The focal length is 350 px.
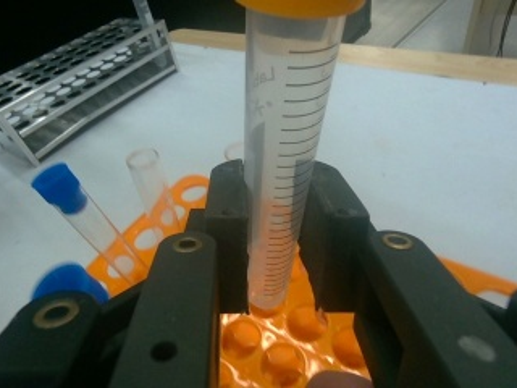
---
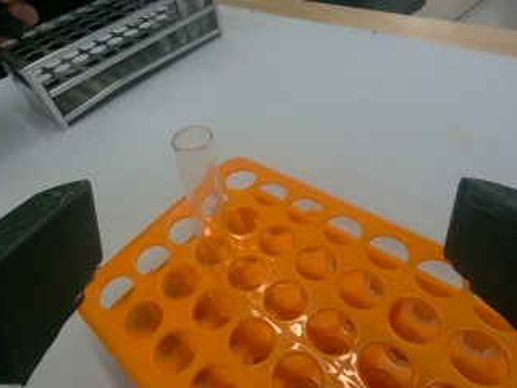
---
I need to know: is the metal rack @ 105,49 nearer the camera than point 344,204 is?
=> no
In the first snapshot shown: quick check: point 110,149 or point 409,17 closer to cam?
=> point 110,149
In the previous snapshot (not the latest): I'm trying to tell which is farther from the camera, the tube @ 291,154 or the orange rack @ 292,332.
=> the orange rack
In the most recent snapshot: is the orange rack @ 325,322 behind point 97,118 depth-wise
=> no
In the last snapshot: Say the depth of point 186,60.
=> 435 mm
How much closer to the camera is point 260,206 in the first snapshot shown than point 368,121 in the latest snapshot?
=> 213 mm
